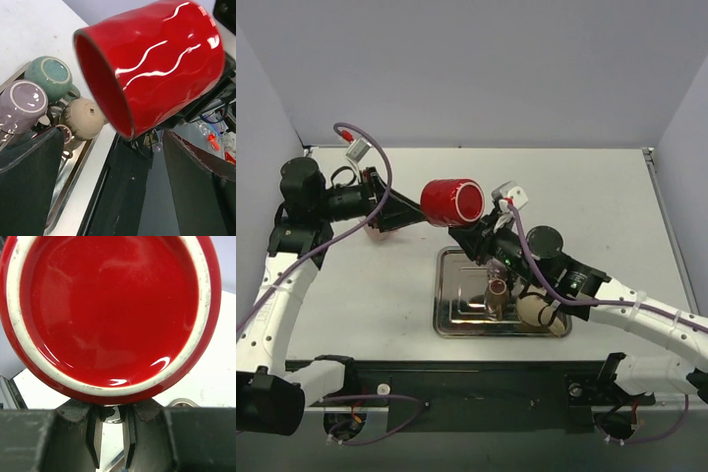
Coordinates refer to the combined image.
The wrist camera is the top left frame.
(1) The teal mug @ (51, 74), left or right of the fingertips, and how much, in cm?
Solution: Left: 15.0 cm
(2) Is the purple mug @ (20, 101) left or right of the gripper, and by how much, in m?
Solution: Left: 0.182 m
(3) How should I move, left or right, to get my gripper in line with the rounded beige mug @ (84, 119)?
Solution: Left
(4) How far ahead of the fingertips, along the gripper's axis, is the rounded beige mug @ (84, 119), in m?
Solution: 0.206 m
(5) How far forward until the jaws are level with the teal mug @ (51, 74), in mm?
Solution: 279 mm
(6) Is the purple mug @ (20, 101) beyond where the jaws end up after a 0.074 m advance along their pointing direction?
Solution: Yes
